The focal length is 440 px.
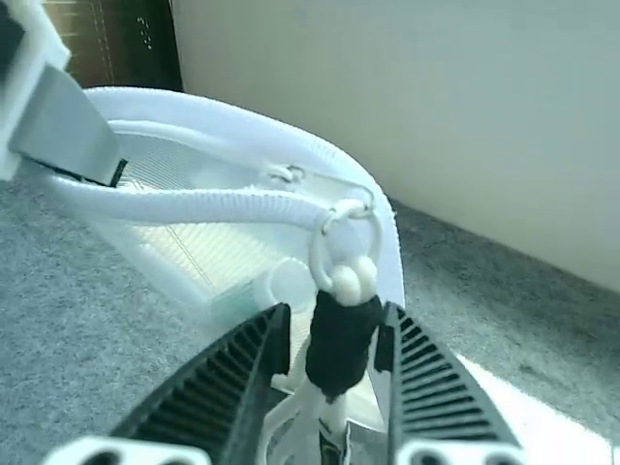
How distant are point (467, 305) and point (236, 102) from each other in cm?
39.7

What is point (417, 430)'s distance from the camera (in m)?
0.081

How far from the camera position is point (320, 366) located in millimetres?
124

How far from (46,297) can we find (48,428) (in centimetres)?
12.0

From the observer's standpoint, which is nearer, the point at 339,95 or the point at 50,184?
the point at 50,184

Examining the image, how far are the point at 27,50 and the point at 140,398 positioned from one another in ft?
0.767

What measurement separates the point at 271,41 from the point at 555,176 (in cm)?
32.7

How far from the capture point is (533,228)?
396 millimetres

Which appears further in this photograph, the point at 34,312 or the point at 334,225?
the point at 34,312

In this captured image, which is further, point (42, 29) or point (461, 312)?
point (461, 312)

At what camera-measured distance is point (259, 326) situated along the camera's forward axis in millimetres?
119

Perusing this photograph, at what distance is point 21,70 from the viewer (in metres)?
0.100

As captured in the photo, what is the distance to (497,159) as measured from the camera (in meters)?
0.389

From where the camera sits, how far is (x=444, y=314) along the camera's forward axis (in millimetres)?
344

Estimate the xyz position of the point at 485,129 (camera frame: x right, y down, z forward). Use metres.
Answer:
(0.143, -0.091, 0.383)

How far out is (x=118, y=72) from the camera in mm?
582

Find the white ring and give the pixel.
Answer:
(329, 242)

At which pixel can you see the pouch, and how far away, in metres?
(185,203), 0.111 metres

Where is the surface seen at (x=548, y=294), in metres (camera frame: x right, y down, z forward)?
(0.189, 0.052, 0.366)
